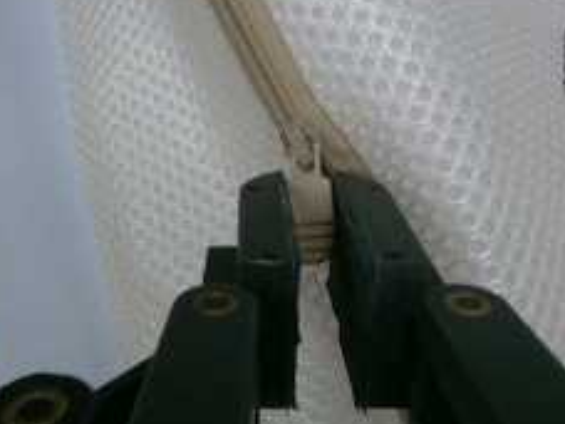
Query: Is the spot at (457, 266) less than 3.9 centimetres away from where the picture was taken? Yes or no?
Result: no
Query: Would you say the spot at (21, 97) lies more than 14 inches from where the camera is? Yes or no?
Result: no
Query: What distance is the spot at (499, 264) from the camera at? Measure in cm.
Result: about 9.8 centimetres
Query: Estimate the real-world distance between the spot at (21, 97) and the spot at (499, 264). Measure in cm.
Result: about 14.6 centimetres
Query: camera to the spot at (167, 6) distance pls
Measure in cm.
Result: about 12.4 centimetres
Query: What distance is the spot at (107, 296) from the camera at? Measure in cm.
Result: about 16.1 centimetres
